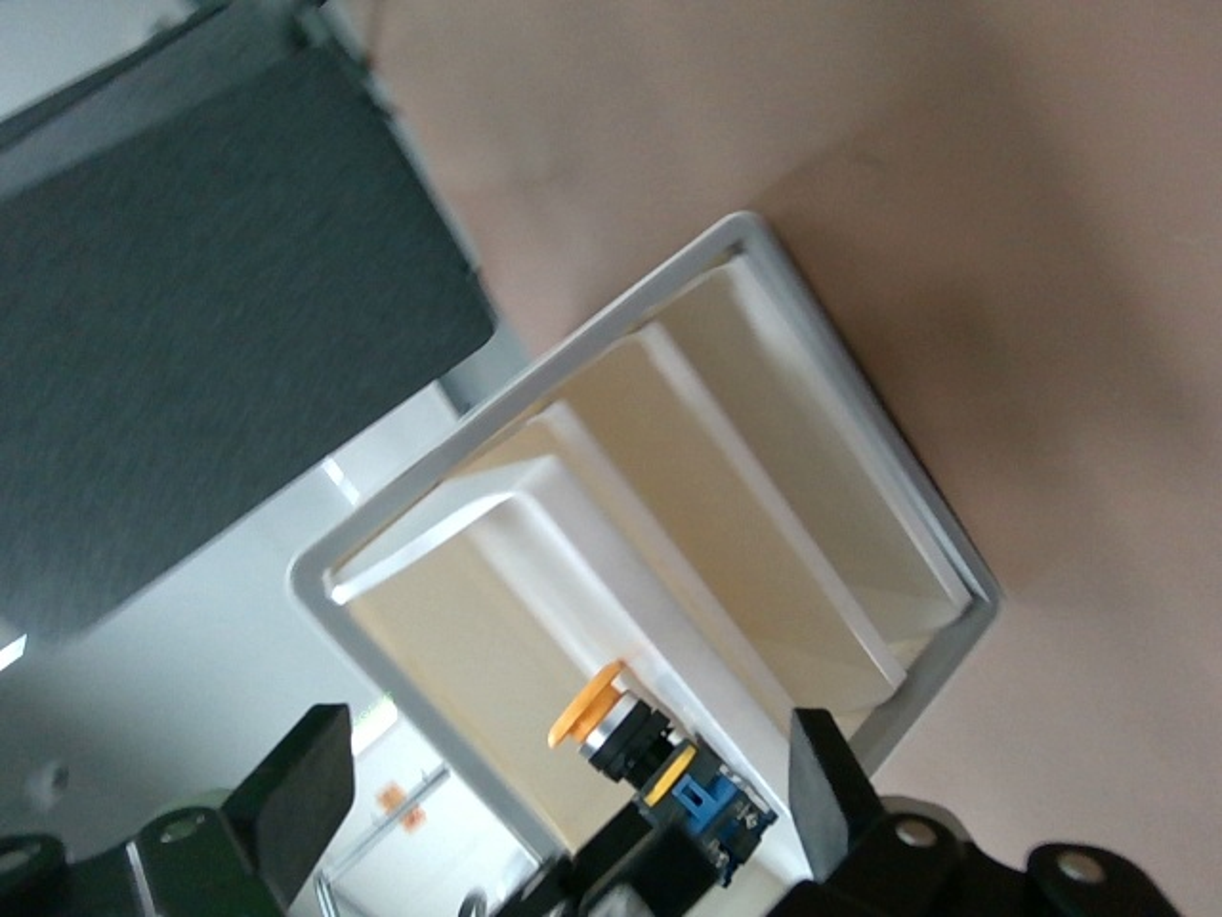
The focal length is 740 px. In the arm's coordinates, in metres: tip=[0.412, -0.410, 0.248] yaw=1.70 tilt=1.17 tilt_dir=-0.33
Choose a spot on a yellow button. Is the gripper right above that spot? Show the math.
Yellow button: pixel (650, 736)
Going straight down, the gripper lands at: (1122, 192)
Gap right in the image: about 0.001 m
Gap up in the image: about -0.099 m
Image right, in the arm's axes = (cos(yaw), sin(yaw)) = (cos(1.70), sin(1.70)) = (-0.129, 0.992)
Image up, in the arm's axes = (-sin(yaw), cos(yaw)) = (-0.992, -0.129)
Move = gap right * image right + gap up * image up = 0.001 * (-0.129, 0.992) + (-0.099) * (-0.992, -0.129) = (0.098, 0.014) m
Target = tip + move = (0.412, -0.410) + (0.098, 0.014) = (0.510, -0.396) m
Length of the move = sqrt(0.098^2 + 0.014^2) = 0.099 m
Lined up (within 0.02 m)? 0.099 >= 0.02, so no
